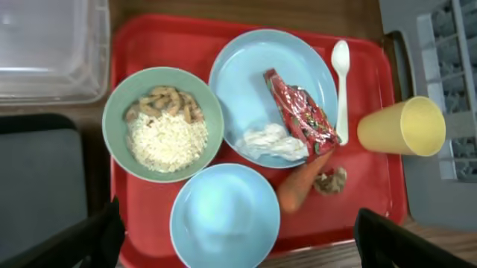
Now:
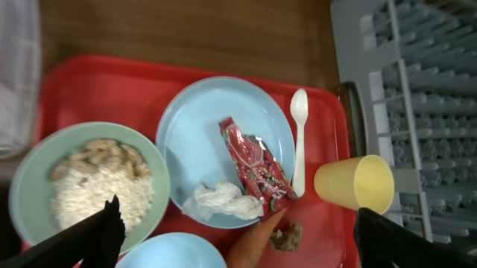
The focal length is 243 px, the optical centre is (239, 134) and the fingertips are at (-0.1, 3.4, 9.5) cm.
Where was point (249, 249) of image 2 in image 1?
[296, 186]
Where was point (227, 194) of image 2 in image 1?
[274, 134]
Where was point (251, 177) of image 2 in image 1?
[295, 123]
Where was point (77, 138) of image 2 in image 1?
[143, 84]
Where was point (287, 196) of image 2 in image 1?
[331, 140]
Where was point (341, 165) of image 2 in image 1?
[387, 112]
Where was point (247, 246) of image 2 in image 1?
[294, 183]
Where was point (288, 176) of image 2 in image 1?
[331, 122]
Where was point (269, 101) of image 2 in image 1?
[310, 52]
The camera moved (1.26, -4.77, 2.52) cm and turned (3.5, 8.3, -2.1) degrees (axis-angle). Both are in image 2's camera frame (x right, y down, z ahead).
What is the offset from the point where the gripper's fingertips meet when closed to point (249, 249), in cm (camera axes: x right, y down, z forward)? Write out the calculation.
In image 1: (296, 186)
Lens distortion: small
Corrected for the turn = (296, 186) rotated by (-3.5, -8.3, 2.1) degrees = (258, 202)
Parallax in y = 202 − 249 = -47 px
Pixels from centre = 202 − 134 = 68 px
Depth = (focal length × move down − pixels from centre × move ahead) ÷ parallax = (243 × (-4.77) − 68 × 2.52) ÷ (-47) = (-1159.11 − 171.36) ÷ (-47) = -1330.47 ÷ (-47) = 28.3 cm
Right of the camera = (x − centre x) × depth ÷ focal length = (249 − 239) × 28.3 ÷ 243 = 1.2 cm
Down from the camera = (y − centre y) × depth ÷ focal length = (249 − 134) × 28.3 ÷ 243 = 13.4 cm
Offset = (right, down, depth) − fingertips = (1.2, 13.4, 28.3) − (-0.1, 3.4, 9.5) = (1.3, 10.0, 18.8) cm
Between the fingers? no
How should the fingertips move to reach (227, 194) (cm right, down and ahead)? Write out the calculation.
In image 1: (274, 134)
Lens distortion: small
Corrected for the turn = (274, 134) rotated by (-3.5, -8.3, 2.1) degrees = (238, 149)
Parallax in y = 149 − 194 = -45 px
Pixels from centre = 149 − 134 = 15 px
Depth = (focal length × move down − pixels from centre × move ahead) ÷ parallax = (243 × (-4.77) − 15 × 2.52) ÷ (-45) = (-1159.11 − 37.8) ÷ (-45) = -1196.91 ÷ (-45) = 26.6 cm
Right of the camera = (x − centre x) × depth ÷ focal length = (227 − 239) × 26.6 ÷ 243 = -1.3 cm
Down from the camera = (y − centre y) × depth ÷ focal length = (194 − 134) × 26.6 ÷ 243 = 6.6 cm
Offset = (right, down, depth) − fingertips = (-1.3, 6.6, 26.6) − (-0.1, 3.4, 9.5) = (-1.2, 3.2, 17.1) cm
Between the fingers? no
